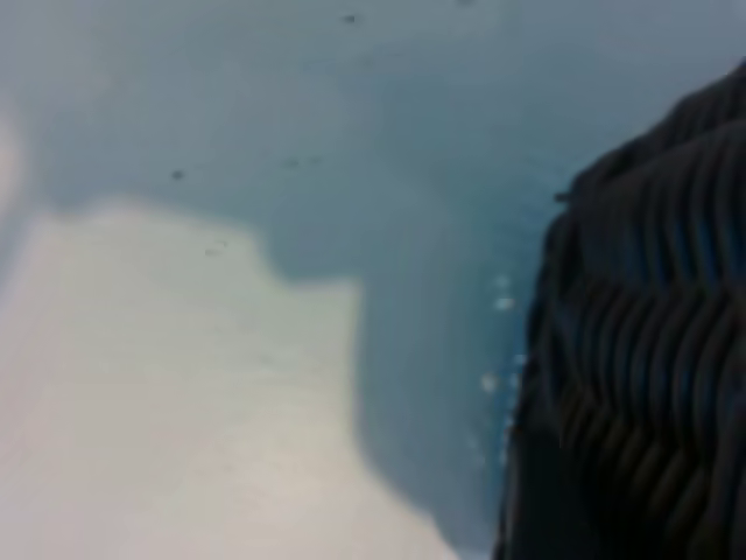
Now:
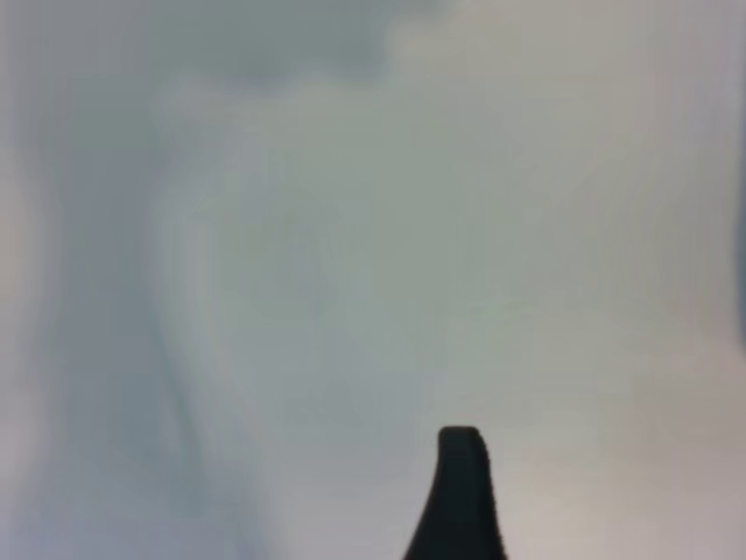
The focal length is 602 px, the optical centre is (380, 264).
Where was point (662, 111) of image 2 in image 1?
out of view
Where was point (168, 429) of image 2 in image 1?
out of view
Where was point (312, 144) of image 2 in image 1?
out of view
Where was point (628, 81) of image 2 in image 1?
out of view
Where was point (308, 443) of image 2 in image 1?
out of view
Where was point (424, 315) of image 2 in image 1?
[273, 118]
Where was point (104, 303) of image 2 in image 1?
out of view
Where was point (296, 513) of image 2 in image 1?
out of view
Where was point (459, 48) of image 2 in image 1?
out of view
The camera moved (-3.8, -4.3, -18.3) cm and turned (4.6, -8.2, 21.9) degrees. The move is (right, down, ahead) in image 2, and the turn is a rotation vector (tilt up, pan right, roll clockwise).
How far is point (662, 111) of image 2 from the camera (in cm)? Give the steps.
In image 1: out of view, so can't triangulate
Depth ≈ 31.8 cm
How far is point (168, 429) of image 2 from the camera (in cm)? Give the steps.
In image 1: out of view, so can't triangulate
Depth ≈ 32.9 cm
